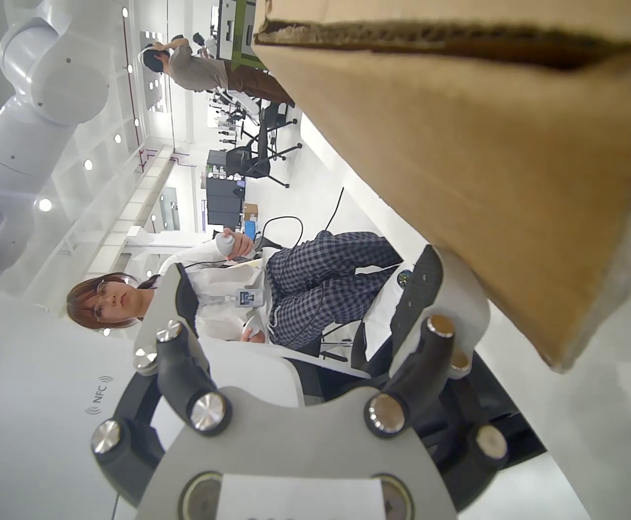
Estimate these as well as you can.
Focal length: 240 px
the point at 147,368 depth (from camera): 7.3 centimetres
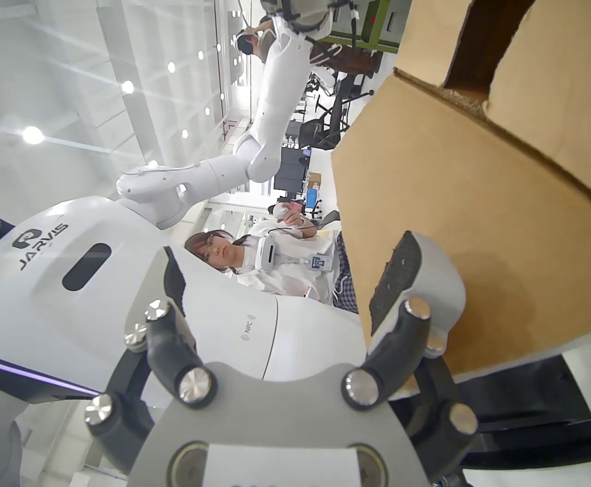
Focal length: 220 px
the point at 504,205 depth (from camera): 9.6 centimetres
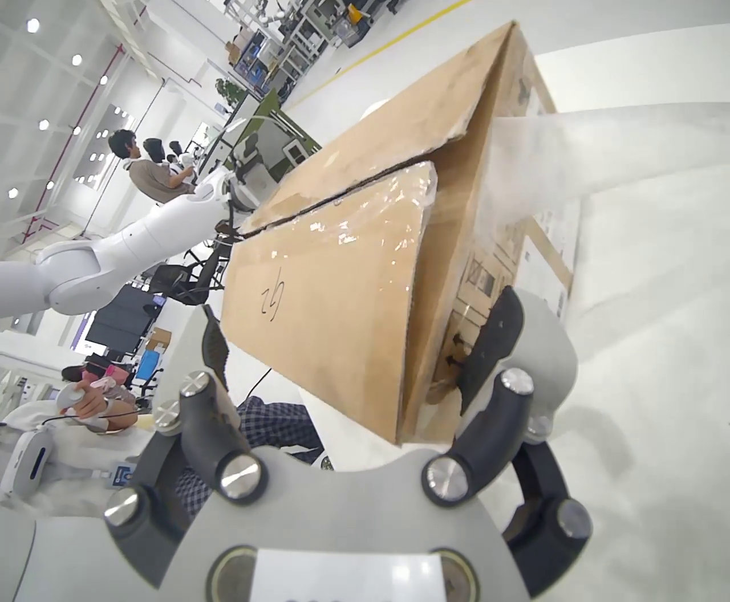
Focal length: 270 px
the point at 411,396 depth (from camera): 10.6 centimetres
